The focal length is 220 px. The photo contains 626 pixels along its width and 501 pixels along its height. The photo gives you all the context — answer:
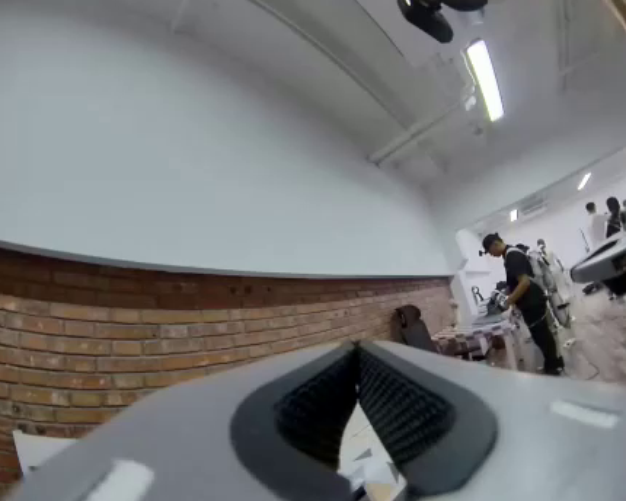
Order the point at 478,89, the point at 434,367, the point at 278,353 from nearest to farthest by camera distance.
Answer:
the point at 434,367, the point at 278,353, the point at 478,89

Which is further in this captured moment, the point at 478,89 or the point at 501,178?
the point at 501,178

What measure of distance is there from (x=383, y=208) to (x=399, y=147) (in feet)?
2.554

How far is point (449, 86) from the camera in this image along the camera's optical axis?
165.1 centimetres

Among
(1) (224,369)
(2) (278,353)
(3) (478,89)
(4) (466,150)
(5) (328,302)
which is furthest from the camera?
(4) (466,150)

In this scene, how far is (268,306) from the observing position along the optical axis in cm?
110.0

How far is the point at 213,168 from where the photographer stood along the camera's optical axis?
101.8cm

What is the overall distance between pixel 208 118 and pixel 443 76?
2179mm

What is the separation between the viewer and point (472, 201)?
2660 millimetres

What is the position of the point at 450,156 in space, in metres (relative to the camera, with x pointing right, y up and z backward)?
(2.113, 1.469, -2.794)

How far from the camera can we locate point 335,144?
1.992 meters

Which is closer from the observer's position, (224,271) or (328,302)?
(224,271)

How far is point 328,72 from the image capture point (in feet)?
5.322

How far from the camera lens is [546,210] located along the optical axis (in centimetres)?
235.8

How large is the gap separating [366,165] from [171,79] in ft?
6.400

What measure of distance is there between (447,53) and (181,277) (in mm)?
2161

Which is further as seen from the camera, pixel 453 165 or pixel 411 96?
pixel 453 165

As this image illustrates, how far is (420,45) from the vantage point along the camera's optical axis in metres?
0.969

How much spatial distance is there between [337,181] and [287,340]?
4.115 feet

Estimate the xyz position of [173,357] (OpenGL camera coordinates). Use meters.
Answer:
(-0.540, -0.410, -0.750)

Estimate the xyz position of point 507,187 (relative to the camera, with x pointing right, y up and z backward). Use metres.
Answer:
(2.637, 0.853, -2.206)

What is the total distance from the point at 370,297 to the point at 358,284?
0.481 ft

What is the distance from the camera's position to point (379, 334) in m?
1.503
